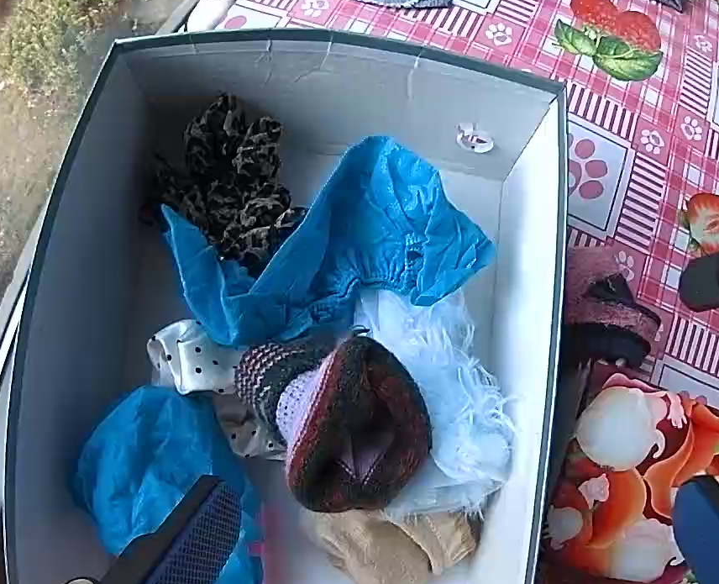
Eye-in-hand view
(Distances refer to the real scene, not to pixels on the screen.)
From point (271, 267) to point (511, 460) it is 12.4cm.
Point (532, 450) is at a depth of 17.1cm.
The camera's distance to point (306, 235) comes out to 21.6cm.
